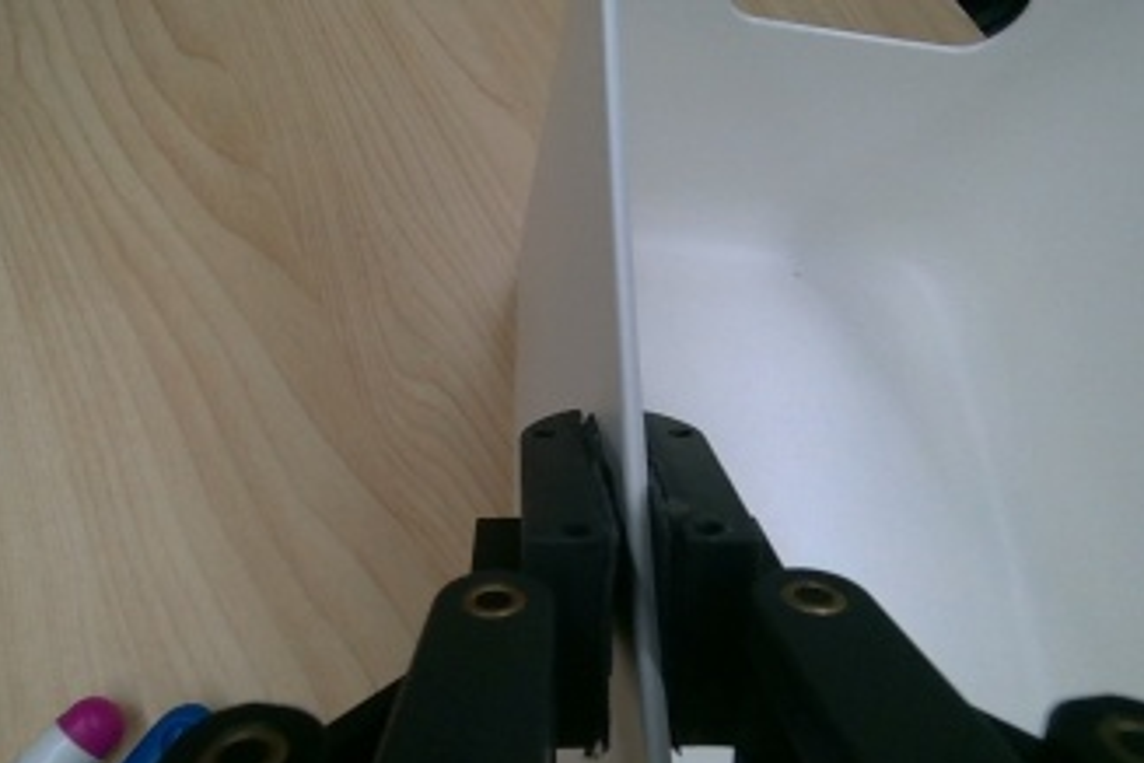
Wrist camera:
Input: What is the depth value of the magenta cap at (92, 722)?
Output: 18.3 centimetres.
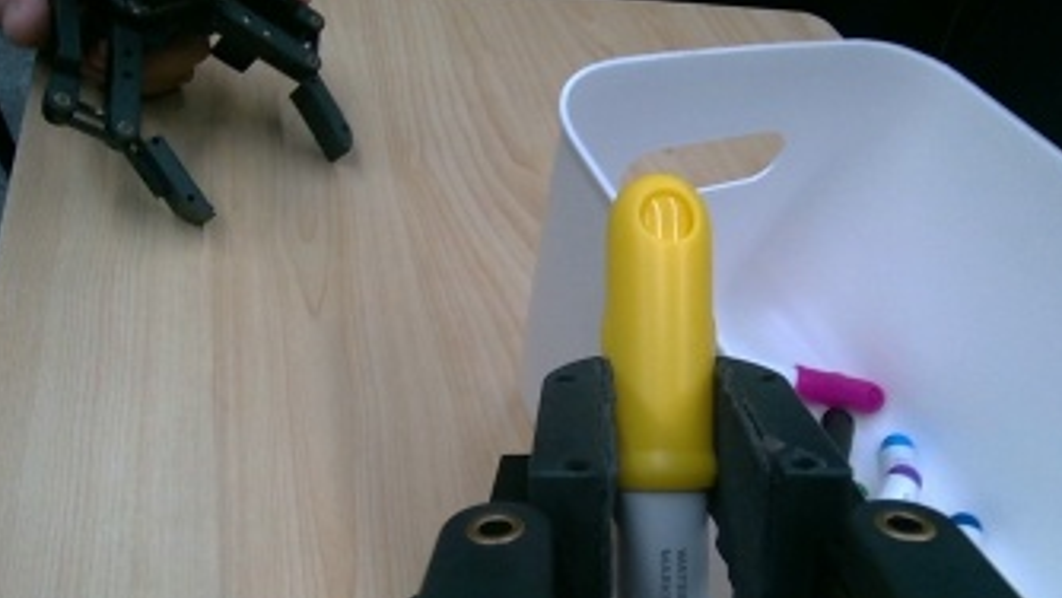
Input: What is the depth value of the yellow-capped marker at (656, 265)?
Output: 11.4 centimetres.
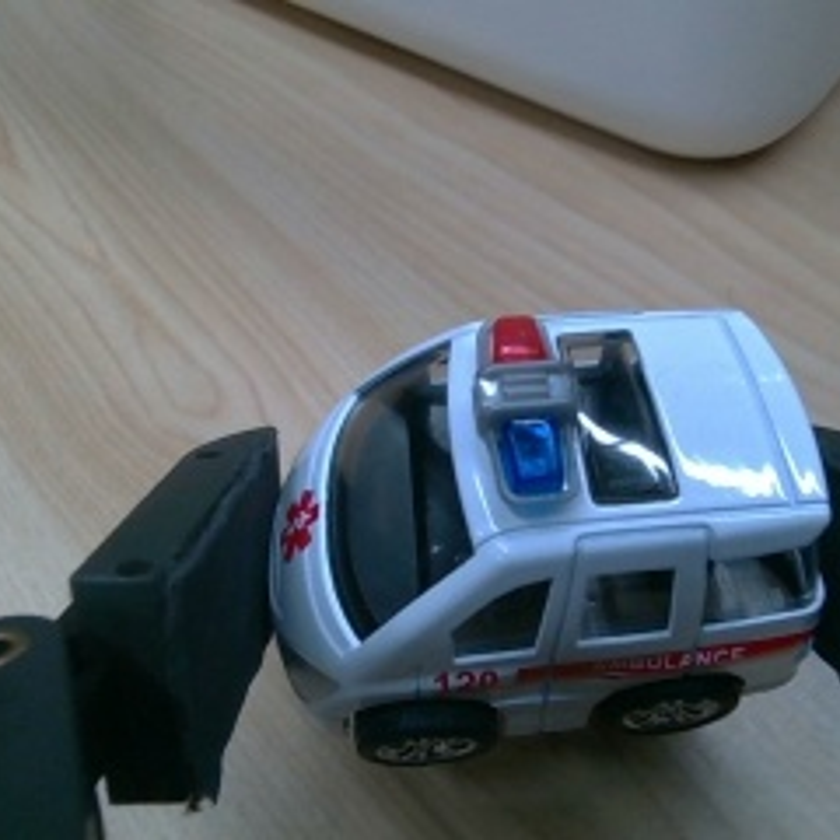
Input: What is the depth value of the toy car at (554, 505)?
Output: 7.2 centimetres.
